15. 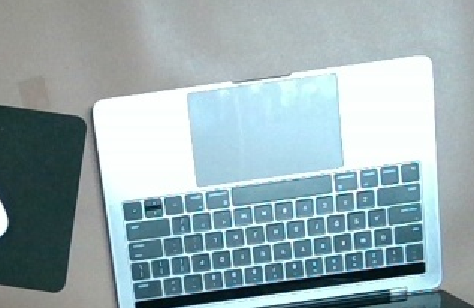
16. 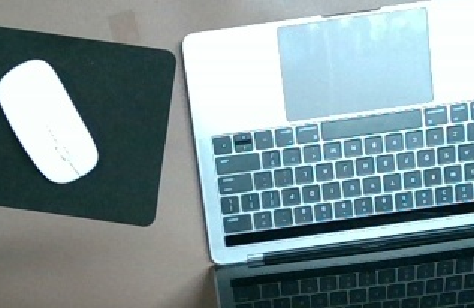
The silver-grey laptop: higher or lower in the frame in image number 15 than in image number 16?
lower
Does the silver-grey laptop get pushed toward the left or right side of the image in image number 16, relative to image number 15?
right
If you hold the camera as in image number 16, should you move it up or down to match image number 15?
up
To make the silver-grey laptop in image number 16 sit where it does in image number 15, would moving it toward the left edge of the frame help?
yes
